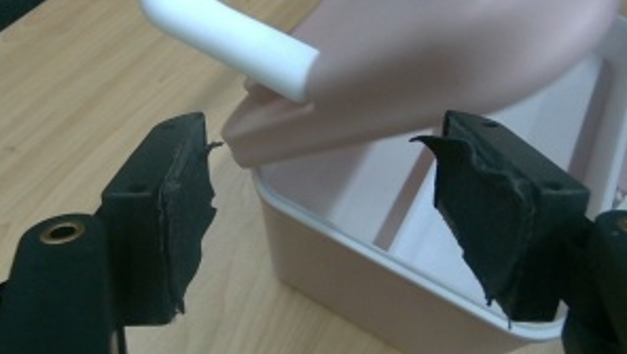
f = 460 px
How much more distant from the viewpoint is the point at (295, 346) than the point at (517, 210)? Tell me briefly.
Around 22.4 centimetres deeper.

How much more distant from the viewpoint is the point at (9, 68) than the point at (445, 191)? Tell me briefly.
Around 31.2 centimetres deeper.

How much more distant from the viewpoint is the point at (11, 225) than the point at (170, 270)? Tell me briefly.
Around 25.8 centimetres deeper.

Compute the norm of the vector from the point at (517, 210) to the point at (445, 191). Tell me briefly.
Estimated: 2.8 centimetres.

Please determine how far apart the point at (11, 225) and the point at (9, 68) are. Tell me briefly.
Roughly 17.3 centimetres in a straight line.

